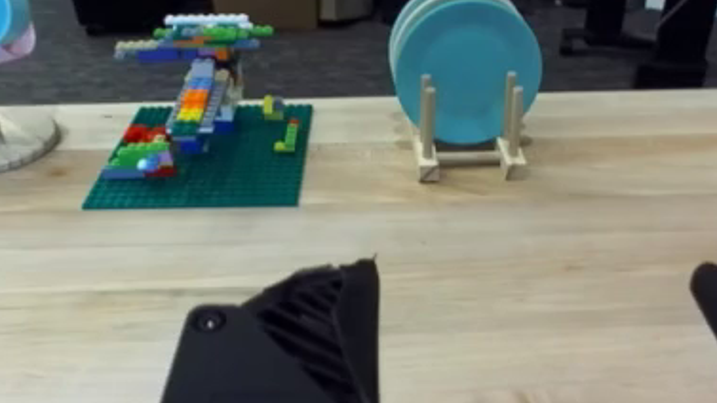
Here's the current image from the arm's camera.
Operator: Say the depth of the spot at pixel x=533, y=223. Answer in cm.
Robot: Roughly 49.2 centimeters.
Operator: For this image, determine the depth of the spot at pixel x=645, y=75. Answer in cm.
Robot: Roughly 160.1 centimeters.
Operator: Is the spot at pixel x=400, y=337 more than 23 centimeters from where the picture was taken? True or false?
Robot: True.
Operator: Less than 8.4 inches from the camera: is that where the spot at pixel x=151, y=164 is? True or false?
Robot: False.
